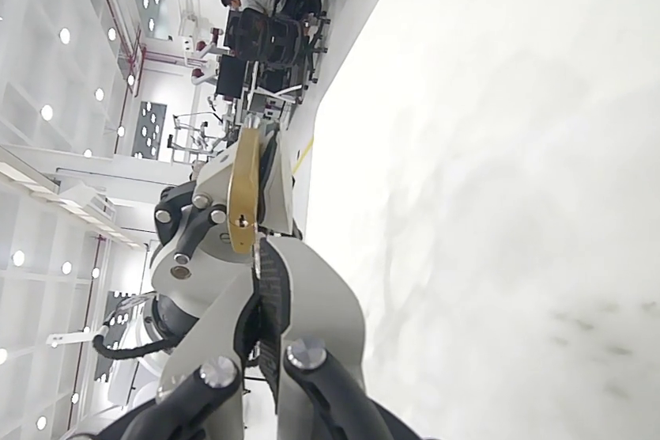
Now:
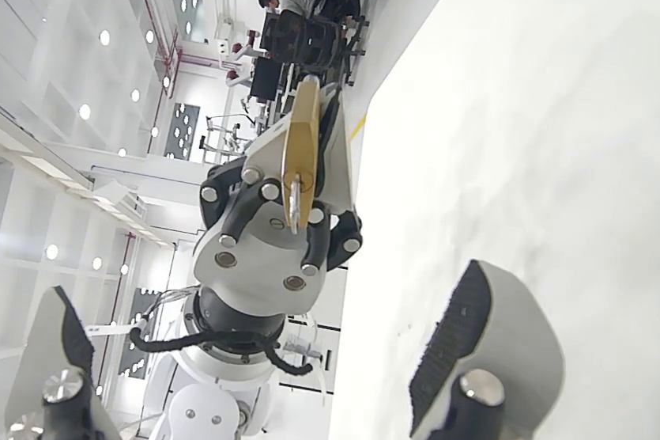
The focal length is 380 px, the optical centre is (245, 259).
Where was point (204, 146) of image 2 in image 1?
[172, 145]
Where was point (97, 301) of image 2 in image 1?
[69, 307]
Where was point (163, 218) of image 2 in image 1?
[133, 218]
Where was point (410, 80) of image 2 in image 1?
[352, 85]
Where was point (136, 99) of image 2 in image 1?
[100, 98]
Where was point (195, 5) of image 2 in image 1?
[158, 2]
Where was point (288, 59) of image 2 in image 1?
[253, 57]
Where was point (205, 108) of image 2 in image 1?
[171, 107]
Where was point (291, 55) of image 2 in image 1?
[255, 52]
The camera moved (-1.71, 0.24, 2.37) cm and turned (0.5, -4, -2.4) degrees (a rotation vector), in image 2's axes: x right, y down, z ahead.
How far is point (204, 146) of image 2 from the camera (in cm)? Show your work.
Same point in image 1: (172, 145)
Lens distortion: small
Without the rotation = (172, 145) rotated by (-0.5, 4, 2.4) degrees = (204, 147)
Shift in y = 147 - 146 = 1 px, too small to triangulate
Depth by eye ≈ 626.1 cm
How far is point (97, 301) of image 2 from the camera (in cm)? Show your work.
Same point in image 1: (69, 307)
Lens distortion: small
Without the rotation = (69, 307) rotated by (-0.5, 4, 2.4) degrees = (98, 302)
Shift in x = 98 - 97 = 1 px, too small to triangulate
Depth by eye ≈ 641.8 cm
